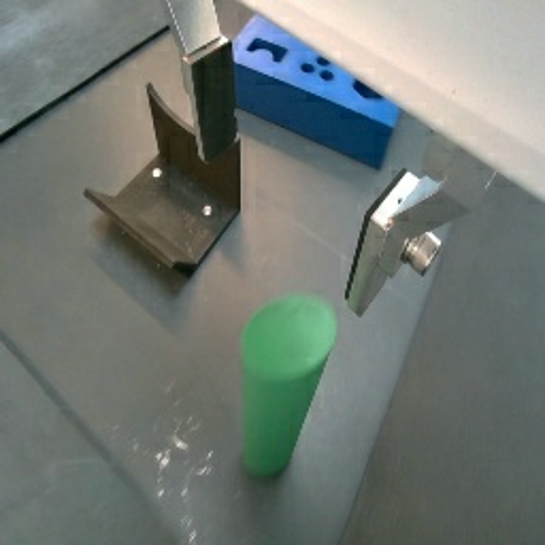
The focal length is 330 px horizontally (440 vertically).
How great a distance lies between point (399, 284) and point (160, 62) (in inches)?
16.69

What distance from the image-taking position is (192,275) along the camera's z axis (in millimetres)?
338

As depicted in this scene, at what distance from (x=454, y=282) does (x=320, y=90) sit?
0.747 feet

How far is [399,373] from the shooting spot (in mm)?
302

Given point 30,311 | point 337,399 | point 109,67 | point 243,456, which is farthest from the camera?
point 109,67

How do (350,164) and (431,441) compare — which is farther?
(350,164)

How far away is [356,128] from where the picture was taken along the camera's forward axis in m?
0.405

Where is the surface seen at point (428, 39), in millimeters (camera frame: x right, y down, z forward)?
(35, -37, 70)

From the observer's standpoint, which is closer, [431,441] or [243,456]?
[431,441]

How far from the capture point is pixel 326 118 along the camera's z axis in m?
0.415

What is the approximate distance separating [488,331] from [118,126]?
448mm

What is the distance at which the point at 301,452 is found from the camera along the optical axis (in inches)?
10.55

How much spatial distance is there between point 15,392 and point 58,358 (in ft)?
0.135

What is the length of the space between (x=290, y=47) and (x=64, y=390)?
1.323ft

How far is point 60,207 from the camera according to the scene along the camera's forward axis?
0.369 meters

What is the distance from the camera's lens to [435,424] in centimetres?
24.2

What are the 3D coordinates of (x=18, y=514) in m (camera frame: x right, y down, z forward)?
(-0.147, 0.107, 0.195)

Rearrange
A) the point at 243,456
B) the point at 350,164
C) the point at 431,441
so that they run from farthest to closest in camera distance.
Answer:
the point at 350,164
the point at 243,456
the point at 431,441

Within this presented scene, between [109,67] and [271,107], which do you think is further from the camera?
[109,67]

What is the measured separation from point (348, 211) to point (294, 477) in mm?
228

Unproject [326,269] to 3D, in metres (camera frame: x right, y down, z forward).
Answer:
(0.064, -0.002, 0.350)

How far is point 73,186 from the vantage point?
385 mm

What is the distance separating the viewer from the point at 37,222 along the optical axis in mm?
358
